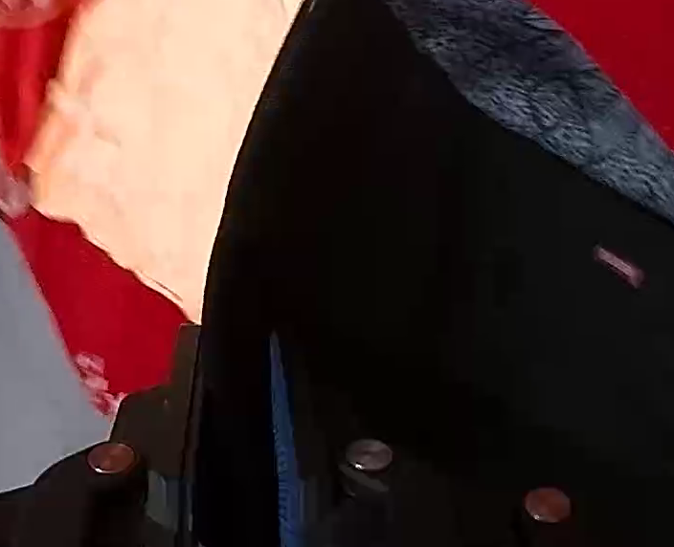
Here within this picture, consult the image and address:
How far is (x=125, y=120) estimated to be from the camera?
0.40 meters

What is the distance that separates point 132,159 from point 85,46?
143mm

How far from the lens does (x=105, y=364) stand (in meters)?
0.44

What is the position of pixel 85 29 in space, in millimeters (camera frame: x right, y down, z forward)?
(-217, -213, 451)

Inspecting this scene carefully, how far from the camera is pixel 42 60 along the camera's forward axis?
1.544 feet

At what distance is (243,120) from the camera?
1.112ft

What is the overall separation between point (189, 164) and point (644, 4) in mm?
291

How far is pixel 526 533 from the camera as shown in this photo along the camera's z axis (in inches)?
2.59

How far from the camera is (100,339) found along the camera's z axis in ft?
1.46

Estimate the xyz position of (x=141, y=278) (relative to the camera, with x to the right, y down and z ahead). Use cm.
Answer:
(-13.5, 0.5, 39.5)

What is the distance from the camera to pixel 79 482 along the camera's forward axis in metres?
0.07

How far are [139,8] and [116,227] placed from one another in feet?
0.58

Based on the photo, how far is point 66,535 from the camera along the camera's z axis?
57mm

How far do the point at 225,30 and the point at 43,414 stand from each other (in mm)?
1781

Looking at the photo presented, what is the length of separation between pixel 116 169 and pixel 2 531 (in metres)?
0.38

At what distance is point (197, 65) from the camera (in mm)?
367

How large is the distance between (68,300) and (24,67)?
225 millimetres

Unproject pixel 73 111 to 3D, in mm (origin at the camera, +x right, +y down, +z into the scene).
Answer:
(-220, -134, 446)
